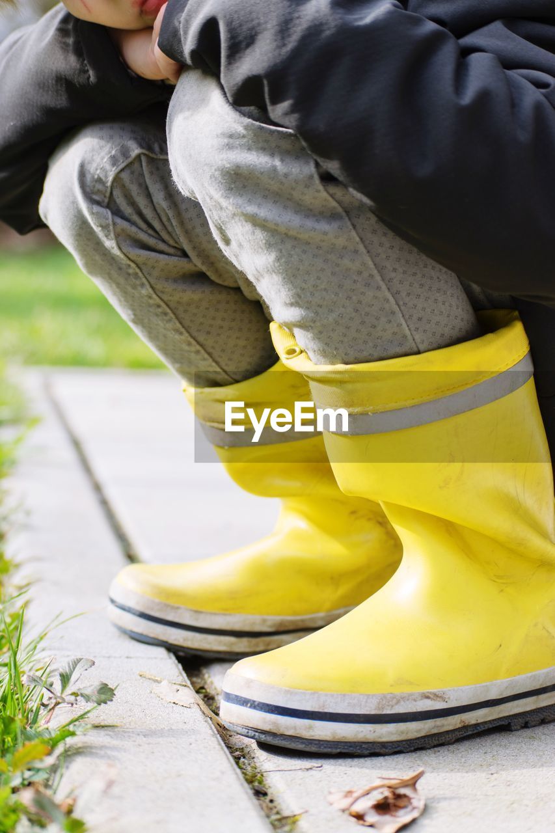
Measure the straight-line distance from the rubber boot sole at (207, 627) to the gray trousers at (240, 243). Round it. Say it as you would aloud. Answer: thirty centimetres
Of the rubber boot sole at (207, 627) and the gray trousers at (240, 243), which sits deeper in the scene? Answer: the rubber boot sole
